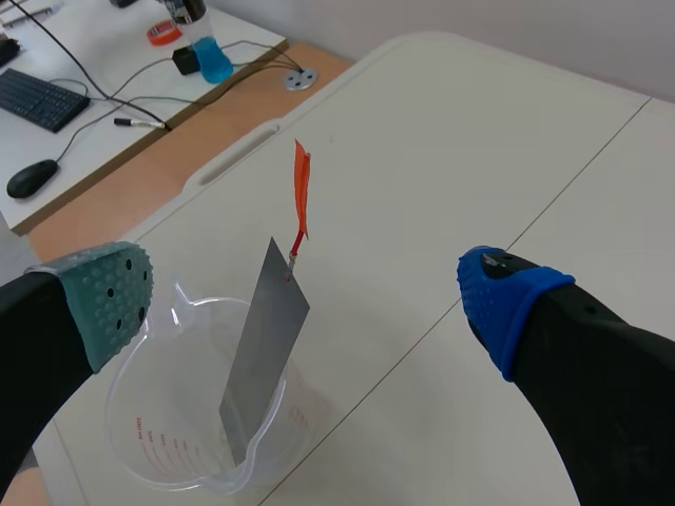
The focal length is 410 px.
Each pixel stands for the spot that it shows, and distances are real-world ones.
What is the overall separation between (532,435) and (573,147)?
0.800ft

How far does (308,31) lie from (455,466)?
0.91m

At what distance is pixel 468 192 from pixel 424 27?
44.7cm

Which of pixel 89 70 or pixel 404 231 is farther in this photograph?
pixel 89 70

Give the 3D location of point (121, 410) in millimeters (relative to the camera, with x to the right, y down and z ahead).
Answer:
(-113, 81, 208)

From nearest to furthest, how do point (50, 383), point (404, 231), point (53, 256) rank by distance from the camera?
point (50, 383)
point (404, 231)
point (53, 256)

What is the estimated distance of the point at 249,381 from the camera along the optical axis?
0.22 metres

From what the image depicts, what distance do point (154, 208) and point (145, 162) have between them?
0.451 feet

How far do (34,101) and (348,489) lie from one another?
1.18 m

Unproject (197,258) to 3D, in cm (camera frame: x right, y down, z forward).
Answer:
(-12.8, 0.7, 36.2)

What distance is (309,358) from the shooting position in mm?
296

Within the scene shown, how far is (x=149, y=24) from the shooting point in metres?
1.13

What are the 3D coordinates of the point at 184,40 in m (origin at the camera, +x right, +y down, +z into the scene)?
(-0.403, -0.533, 1.034)

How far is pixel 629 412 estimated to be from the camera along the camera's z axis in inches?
2.56

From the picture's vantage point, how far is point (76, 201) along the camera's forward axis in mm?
785

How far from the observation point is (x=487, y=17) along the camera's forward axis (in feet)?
1.89

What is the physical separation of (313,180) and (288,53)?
2.189 ft

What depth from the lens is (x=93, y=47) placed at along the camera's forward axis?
3.680 ft

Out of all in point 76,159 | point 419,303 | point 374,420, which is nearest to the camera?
point 374,420

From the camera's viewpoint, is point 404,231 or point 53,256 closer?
point 404,231

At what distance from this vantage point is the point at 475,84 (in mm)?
419

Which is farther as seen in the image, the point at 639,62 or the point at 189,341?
the point at 639,62

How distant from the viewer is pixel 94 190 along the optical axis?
2.606 feet
